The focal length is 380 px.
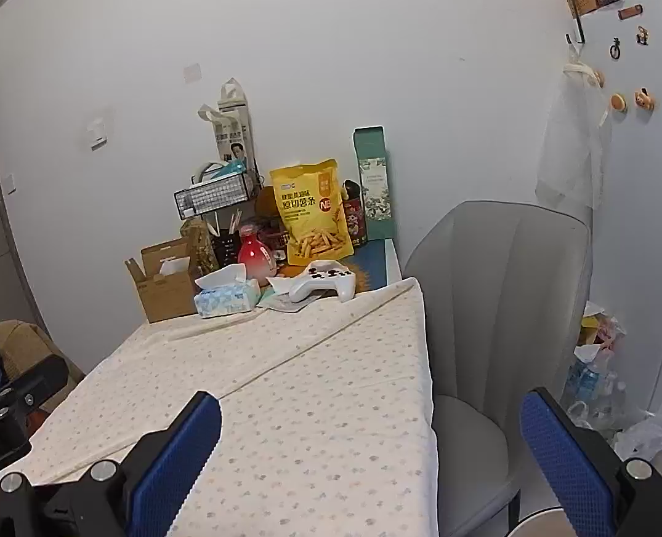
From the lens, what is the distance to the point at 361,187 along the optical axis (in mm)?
1151

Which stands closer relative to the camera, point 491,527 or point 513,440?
point 513,440

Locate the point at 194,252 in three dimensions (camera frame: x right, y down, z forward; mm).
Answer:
(-344, -42, 911)

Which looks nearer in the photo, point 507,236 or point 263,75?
point 507,236

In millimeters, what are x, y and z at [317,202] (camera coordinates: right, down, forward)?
(-38, -181, 1023)

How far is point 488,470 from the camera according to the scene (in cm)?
61.9

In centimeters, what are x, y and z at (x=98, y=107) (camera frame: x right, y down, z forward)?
(-96.0, -65.6, 122.6)

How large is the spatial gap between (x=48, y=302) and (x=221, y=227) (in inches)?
50.21

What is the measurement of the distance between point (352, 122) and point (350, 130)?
0.026 metres

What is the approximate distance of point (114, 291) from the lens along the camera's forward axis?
149.4 centimetres

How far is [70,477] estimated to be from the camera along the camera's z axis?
39.7 cm

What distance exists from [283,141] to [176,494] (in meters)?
1.222

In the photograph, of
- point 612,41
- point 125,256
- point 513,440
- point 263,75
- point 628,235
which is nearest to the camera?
point 513,440

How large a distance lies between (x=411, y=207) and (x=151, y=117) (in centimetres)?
100.8

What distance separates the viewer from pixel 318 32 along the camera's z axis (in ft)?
3.487

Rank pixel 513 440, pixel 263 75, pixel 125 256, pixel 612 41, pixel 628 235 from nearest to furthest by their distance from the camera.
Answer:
pixel 513 440
pixel 612 41
pixel 628 235
pixel 263 75
pixel 125 256

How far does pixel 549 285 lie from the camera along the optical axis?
57.9 centimetres

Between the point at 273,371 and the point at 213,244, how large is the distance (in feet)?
2.166

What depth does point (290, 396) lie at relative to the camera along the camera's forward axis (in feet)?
1.737

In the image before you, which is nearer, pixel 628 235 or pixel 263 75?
pixel 628 235

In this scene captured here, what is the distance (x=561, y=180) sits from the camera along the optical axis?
3.539ft

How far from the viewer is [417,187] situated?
1.194 m

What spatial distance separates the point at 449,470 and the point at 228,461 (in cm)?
45.9
